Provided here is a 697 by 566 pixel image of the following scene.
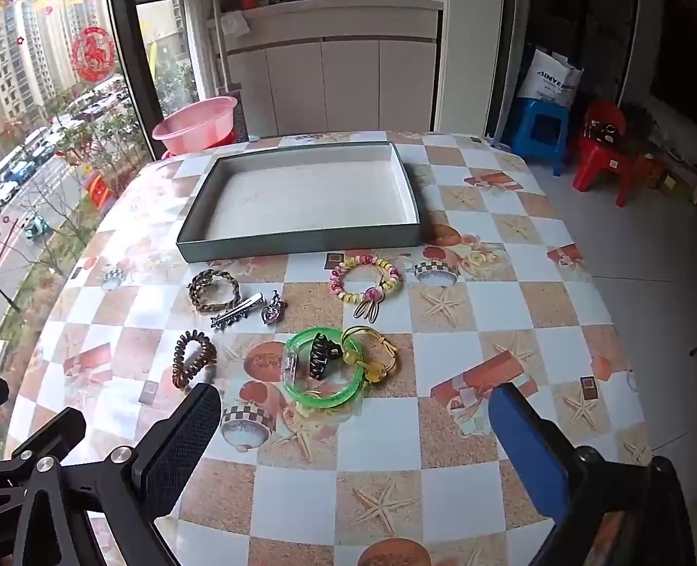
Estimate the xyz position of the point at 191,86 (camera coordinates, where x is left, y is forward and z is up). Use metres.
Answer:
(0.899, 1.411, 1.140)

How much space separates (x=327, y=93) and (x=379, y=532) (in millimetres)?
1792

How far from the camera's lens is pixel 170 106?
1275 mm

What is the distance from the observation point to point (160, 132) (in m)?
1.109

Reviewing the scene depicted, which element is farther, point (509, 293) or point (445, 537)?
point (509, 293)

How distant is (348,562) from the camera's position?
0.166 m

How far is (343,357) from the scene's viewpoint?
0.872 feet

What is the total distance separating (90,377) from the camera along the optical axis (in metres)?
0.268

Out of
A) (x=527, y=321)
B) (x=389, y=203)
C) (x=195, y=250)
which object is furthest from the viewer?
(x=389, y=203)

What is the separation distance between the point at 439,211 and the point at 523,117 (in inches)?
59.29

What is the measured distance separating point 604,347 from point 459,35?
1495mm

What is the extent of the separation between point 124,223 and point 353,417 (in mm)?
493

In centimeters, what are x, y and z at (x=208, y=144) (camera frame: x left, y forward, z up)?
(57.0, 112.8, 57.1)

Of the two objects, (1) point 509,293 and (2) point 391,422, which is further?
(1) point 509,293

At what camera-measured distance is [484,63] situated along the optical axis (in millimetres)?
1169

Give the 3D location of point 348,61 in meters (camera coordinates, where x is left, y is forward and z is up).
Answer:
(0.006, 1.343, 1.133)

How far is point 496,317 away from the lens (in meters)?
0.303

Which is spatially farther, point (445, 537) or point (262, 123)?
point (262, 123)

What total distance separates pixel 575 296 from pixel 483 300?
131 mm

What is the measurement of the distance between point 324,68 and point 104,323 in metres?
1.587

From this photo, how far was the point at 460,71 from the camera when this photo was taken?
1227mm

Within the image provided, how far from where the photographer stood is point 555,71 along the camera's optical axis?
107.5 centimetres

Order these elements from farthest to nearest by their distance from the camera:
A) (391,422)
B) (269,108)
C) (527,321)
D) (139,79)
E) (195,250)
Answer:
(269,108)
(139,79)
(195,250)
(527,321)
(391,422)
